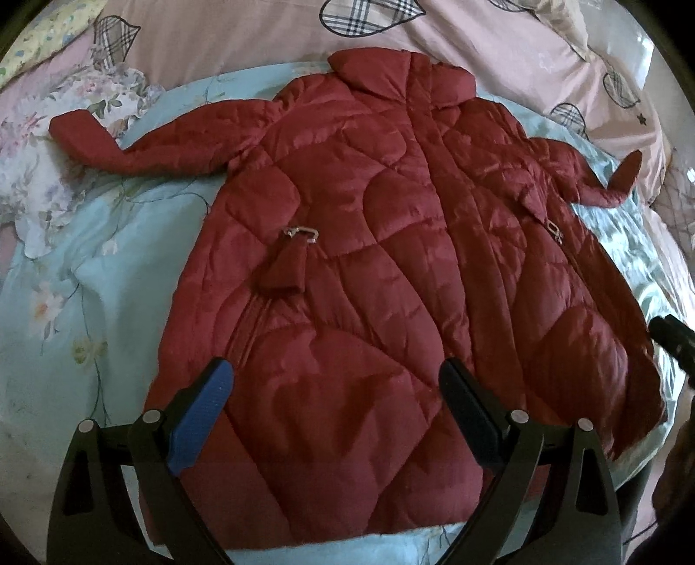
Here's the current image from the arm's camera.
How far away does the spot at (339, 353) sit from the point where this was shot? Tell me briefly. About 18.7 cm from the camera.
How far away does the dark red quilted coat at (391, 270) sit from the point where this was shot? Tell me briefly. About 22.6 cm from the camera.
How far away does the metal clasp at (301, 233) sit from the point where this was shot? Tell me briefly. About 23.9 cm from the camera.
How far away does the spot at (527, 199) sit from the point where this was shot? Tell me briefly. About 27.1 cm from the camera.
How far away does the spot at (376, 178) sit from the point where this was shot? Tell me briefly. About 28.7 cm from the camera.
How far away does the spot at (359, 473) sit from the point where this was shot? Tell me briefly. About 13.3 cm from the camera.
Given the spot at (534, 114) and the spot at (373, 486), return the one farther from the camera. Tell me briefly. The spot at (534, 114) is more distant.
